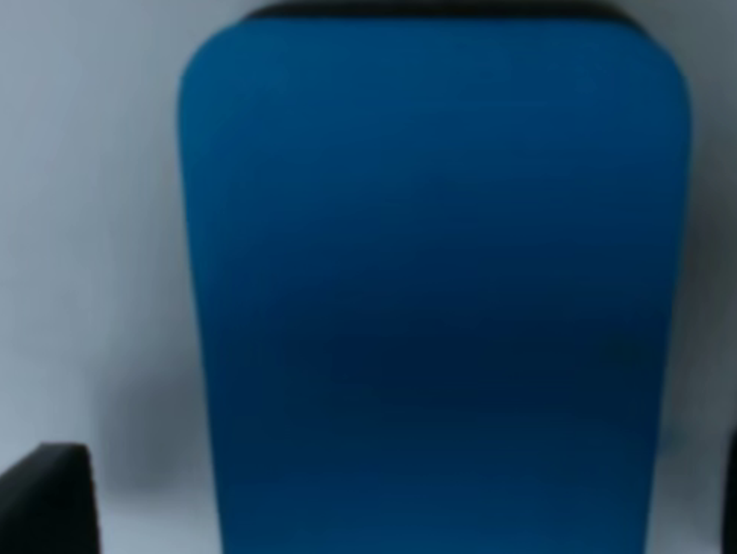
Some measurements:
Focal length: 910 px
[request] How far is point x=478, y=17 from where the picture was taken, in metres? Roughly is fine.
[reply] 0.10 metres
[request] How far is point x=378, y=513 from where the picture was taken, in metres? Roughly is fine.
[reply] 0.11 metres
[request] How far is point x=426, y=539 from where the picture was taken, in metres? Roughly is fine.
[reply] 0.11 metres
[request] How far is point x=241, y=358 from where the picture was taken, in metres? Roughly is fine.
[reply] 0.10 metres
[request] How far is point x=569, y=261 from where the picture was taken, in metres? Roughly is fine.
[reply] 0.10 metres
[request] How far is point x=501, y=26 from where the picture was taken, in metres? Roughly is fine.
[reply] 0.09 metres
